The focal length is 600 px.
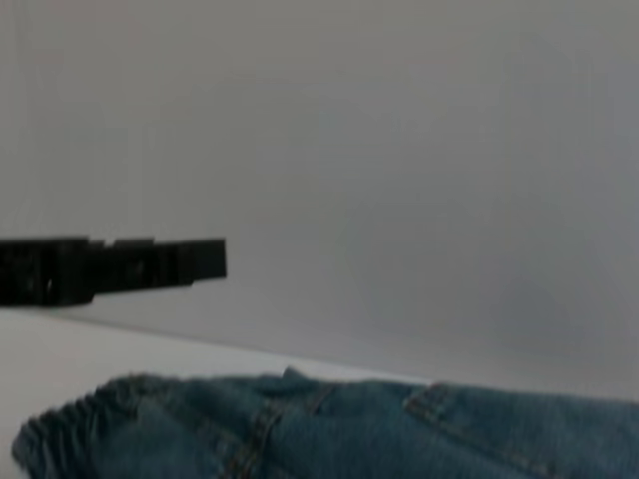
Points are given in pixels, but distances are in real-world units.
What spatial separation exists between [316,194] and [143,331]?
0.809 feet

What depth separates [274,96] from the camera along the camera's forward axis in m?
0.448

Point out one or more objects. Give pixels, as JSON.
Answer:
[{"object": "denim", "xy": [329, 429]}]

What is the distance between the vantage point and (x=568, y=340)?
0.374 meters

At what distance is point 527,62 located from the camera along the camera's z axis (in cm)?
35.1

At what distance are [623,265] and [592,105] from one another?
9.2 cm

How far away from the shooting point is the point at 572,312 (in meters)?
0.368

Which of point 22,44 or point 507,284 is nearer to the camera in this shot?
point 507,284

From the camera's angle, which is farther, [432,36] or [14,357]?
[14,357]

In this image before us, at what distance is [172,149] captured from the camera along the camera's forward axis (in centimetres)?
50.7

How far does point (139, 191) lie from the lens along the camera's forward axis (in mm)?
536

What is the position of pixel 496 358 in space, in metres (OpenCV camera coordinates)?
(0.113, 0.078, 0.401)

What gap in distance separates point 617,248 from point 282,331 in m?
0.262

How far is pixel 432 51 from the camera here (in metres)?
0.380

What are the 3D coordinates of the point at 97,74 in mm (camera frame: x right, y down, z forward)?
(-197, -143, 525)

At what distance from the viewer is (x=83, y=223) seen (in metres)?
0.578

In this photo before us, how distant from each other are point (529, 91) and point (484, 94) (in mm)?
27
